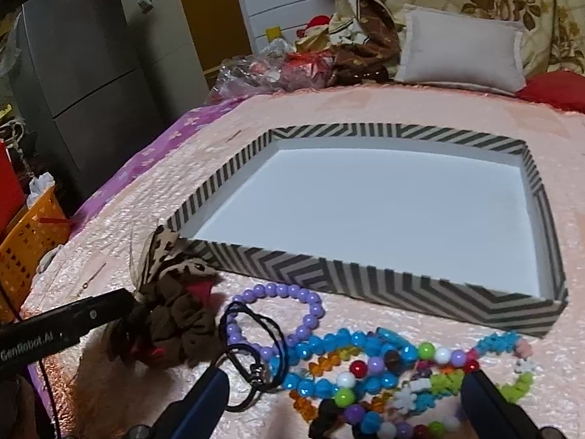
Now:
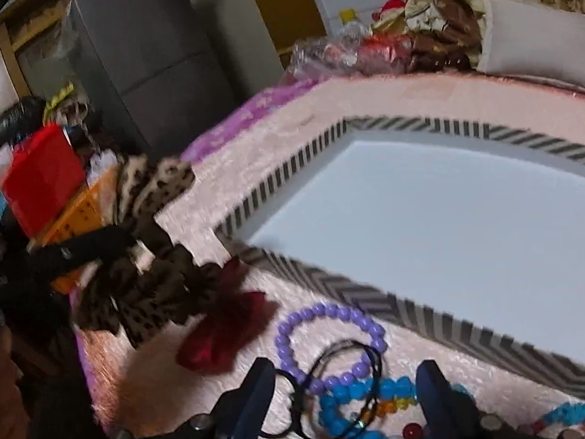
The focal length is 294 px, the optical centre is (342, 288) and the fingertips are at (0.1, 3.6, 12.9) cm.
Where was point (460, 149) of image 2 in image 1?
[377, 149]
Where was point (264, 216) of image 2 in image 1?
[202, 219]
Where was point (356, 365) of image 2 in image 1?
[299, 328]
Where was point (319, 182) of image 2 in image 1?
[249, 186]
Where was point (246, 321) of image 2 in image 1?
[194, 311]
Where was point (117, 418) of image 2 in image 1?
[77, 427]
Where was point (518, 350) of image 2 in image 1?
[436, 287]
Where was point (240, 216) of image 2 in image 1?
[179, 219]
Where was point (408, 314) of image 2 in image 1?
[339, 276]
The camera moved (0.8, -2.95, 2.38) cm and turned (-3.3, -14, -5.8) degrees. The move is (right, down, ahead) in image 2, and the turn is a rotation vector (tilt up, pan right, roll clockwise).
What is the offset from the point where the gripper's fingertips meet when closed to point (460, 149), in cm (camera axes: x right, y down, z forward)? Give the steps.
Match in image 1: (377, 149)
Lens distortion: too large to triangulate
Depth by eye ≈ 27.3 cm
Right of the camera ≈ 12.7 cm
Down from the camera ≈ -15.0 cm
From the fingertips = (right, down, depth) - fingertips = (12.7, -15.0, 27.3) - (0.1, 3.6, 12.9) = (12.6, -18.6, 14.4) cm
Would closing now pinch that exact spot? no
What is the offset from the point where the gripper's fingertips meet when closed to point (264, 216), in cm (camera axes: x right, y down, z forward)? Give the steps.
Match in image 1: (202, 219)
Lens distortion: too large to triangulate
Depth by eye ≈ 28.5 cm
Right of the camera ≈ -7.9 cm
Down from the camera ≈ -7.3 cm
From the fingertips = (right, down, depth) - fingertips = (-7.9, -7.3, 28.5) - (0.1, 3.6, 12.9) = (-8.0, -10.9, 15.6) cm
Would closing now pinch that exact spot? no
